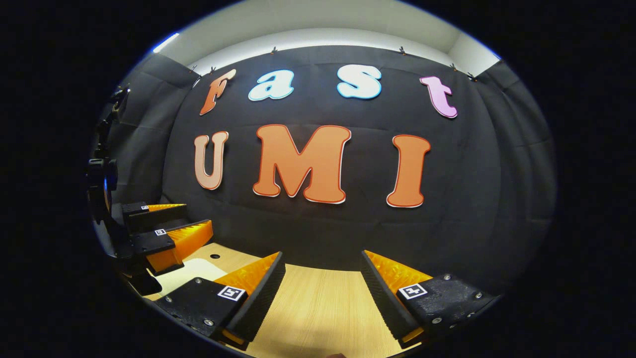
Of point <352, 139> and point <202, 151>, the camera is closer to point <352, 139>.
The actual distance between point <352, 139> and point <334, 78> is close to 336 mm.
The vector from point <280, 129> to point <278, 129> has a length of 9 mm.
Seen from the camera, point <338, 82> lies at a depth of 547 mm.
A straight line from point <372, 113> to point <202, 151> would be 817 mm long.
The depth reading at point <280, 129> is 584 mm.
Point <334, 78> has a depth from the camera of 549 mm.
